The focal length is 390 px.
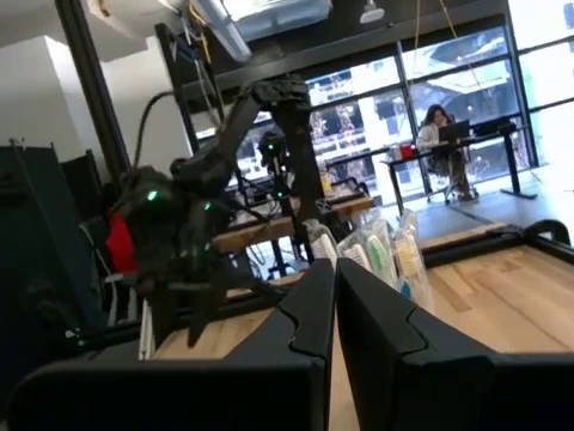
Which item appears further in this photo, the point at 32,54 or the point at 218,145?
the point at 32,54

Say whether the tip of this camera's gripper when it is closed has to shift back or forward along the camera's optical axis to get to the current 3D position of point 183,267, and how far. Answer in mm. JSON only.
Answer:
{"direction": "forward", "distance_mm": 400}

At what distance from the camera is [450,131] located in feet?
12.940

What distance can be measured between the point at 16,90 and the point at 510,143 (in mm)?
4891

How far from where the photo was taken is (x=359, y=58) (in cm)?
440.9

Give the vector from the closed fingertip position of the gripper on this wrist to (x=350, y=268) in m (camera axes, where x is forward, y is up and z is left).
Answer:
(-0.012, 0.004, -0.001)

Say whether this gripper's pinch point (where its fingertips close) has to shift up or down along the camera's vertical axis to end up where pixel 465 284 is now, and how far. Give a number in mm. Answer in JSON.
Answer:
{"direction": "down", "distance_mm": 97}

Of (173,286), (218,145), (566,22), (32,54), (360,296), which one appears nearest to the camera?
(360,296)

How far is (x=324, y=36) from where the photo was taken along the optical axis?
4342 mm

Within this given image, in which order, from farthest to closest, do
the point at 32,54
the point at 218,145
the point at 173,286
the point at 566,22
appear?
the point at 566,22 → the point at 32,54 → the point at 218,145 → the point at 173,286

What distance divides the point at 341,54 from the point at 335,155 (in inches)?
44.58

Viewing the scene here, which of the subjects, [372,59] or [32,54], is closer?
[32,54]

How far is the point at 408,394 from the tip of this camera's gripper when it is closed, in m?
0.052

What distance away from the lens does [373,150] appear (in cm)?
455.6

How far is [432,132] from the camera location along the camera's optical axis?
4.030 m

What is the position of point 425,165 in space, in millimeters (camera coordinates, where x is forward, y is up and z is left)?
(4242, 550, -1528)

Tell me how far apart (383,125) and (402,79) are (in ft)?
1.811

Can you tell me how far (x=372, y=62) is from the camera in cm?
440.8

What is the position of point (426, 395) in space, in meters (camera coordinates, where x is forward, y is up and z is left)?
(0.051, -0.024, -0.018)

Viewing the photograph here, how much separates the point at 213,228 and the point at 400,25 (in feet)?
14.716

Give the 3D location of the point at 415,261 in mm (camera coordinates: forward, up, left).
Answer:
(303, -36, -101)

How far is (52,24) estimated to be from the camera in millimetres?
3507

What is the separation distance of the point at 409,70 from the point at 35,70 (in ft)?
12.506

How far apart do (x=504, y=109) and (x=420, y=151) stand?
126.1 cm

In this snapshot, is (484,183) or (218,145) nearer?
(218,145)

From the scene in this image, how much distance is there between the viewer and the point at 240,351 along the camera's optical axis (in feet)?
0.200

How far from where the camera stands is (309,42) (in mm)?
4368
